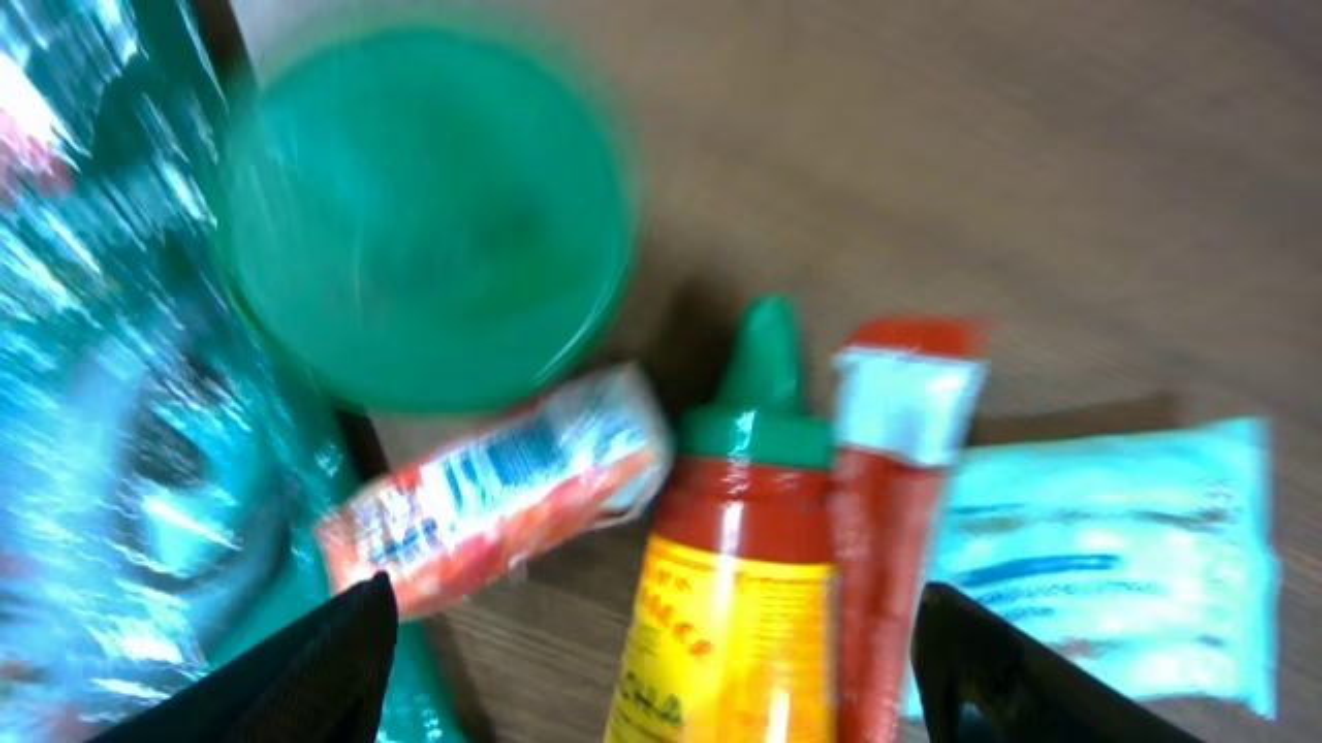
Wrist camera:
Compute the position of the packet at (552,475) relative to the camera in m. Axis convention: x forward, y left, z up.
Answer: (0.136, 0.021, -0.022)
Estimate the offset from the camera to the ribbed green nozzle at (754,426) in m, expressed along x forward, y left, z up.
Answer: (0.156, -0.023, -0.013)
